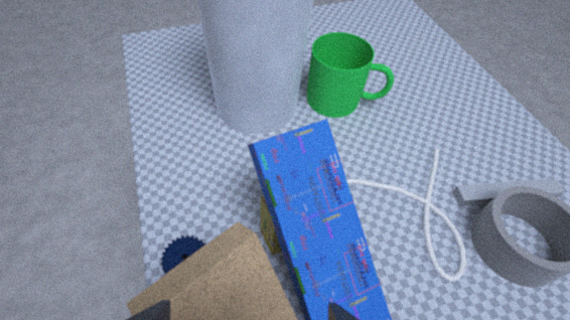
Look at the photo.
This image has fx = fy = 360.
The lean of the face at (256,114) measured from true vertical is 2 deg.
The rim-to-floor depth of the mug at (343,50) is 3 inches.
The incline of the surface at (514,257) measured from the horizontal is 89 deg.
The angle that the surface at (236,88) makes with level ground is 88 deg.
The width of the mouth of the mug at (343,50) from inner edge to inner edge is 3 inches.
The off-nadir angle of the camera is 37 deg.
